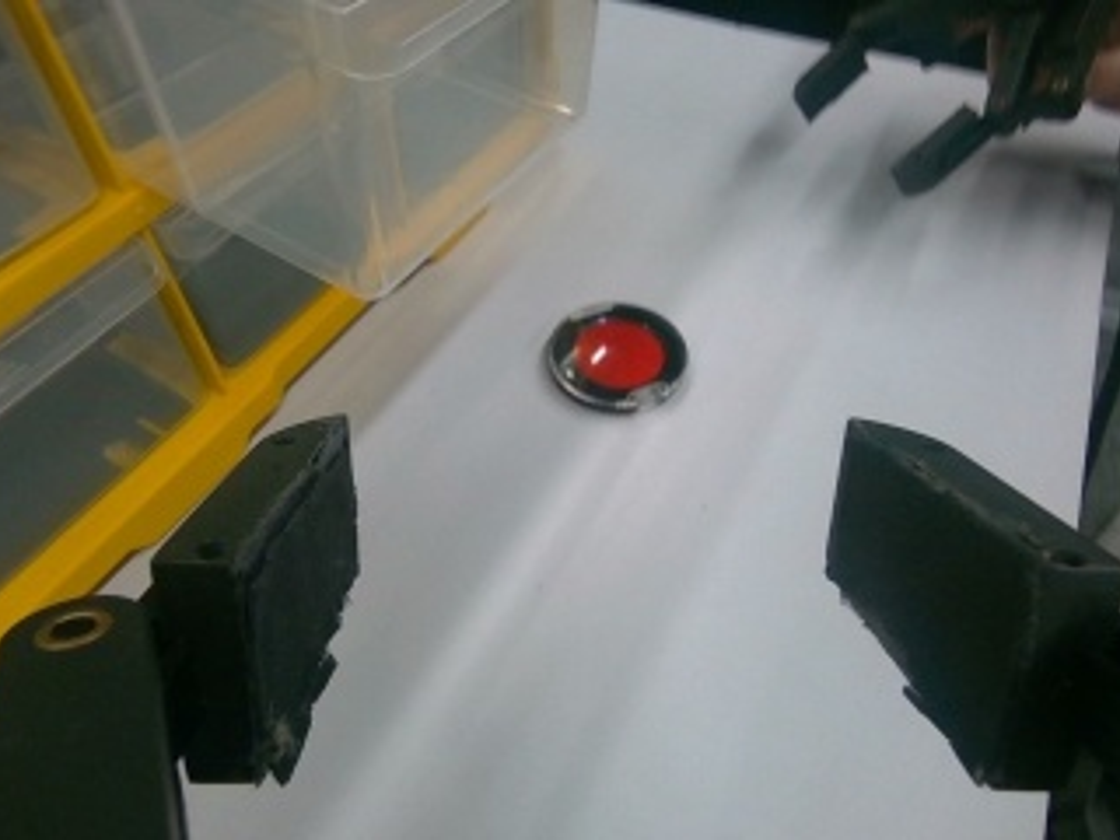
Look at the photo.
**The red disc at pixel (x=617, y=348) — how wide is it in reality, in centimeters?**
3.9

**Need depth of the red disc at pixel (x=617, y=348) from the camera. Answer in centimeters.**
33.9

